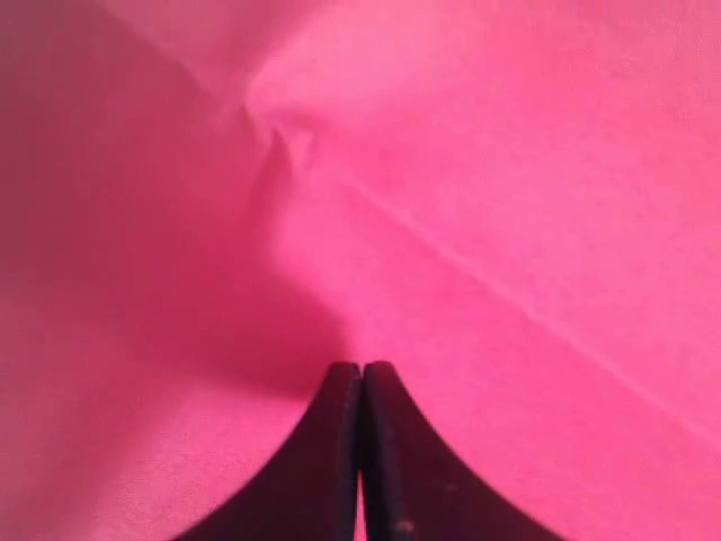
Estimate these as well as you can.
Q: Give the depth of the point at (398, 230) relative to the camera.
[A] 128 mm
[B] 30 mm
[C] 62 mm
[D] 15 mm
A: [A] 128 mm
Q: Give the depth of the point at (291, 504) relative to the camera.
[A] 68 mm
[B] 35 mm
[C] 130 mm
[D] 18 mm
A: [A] 68 mm
Q: Give the depth of the point at (569, 107) relative to the camera.
[A] 470 mm
[B] 241 mm
[C] 124 mm
A: [C] 124 mm
Q: Give the depth of the point at (543, 344) relative to the camera.
[A] 248 mm
[B] 127 mm
[C] 937 mm
[D] 482 mm
A: [B] 127 mm
Q: Give the depth of the point at (461, 284) relative to the camera.
[A] 59 mm
[B] 127 mm
[C] 187 mm
[D] 87 mm
A: [B] 127 mm
Q: Give the depth of the point at (97, 68) relative to the camera.
[A] 76 mm
[B] 130 mm
A: [B] 130 mm
Q: Along the viewing direction, how far away is the point at (623, 522)?
[A] 88 mm
[B] 129 mm
A: [B] 129 mm
